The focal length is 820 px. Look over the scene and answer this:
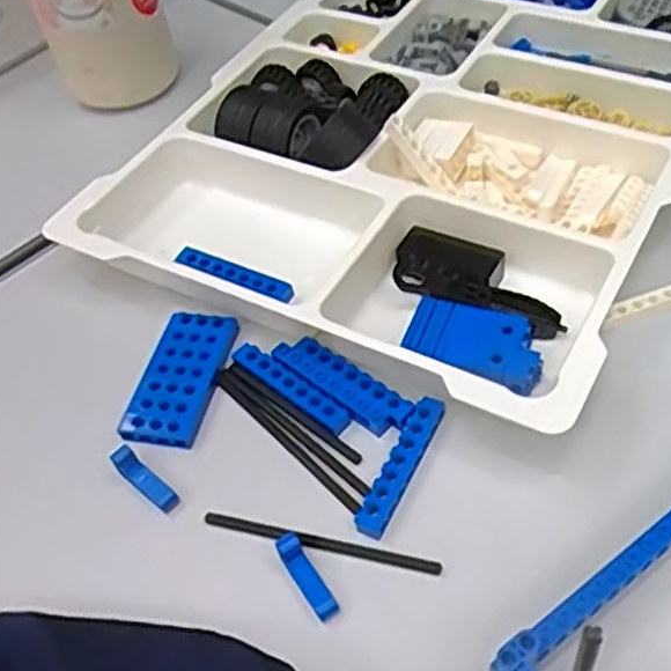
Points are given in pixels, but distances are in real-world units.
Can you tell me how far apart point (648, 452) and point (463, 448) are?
7.3 cm

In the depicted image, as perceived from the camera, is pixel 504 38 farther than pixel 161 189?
Yes

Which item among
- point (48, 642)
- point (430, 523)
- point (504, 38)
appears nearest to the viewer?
point (48, 642)

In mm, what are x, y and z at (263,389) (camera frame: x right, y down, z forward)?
(-31, 23, 356)

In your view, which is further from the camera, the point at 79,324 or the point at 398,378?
the point at 79,324

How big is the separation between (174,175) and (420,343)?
18.3cm

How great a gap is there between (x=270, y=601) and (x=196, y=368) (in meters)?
0.11

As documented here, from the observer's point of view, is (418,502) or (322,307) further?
(322,307)

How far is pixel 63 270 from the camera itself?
0.44m

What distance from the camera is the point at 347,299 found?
370 mm

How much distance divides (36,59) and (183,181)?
0.650 feet

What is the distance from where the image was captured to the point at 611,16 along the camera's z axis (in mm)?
496

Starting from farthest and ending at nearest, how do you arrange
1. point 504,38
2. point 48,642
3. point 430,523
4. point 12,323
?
point 504,38 > point 12,323 > point 430,523 > point 48,642

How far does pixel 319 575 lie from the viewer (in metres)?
0.30

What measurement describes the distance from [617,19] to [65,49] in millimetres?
332

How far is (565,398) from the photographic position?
306 mm

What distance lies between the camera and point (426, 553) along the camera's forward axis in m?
0.30

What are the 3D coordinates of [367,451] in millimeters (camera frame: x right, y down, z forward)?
(13, 48, 335)

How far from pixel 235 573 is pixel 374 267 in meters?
0.15

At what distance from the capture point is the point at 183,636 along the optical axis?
0.27 meters

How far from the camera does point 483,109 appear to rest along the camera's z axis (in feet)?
1.46

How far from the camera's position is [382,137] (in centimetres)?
42.0

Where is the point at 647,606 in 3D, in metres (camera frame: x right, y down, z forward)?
(0.108, 0.094, 0.279)
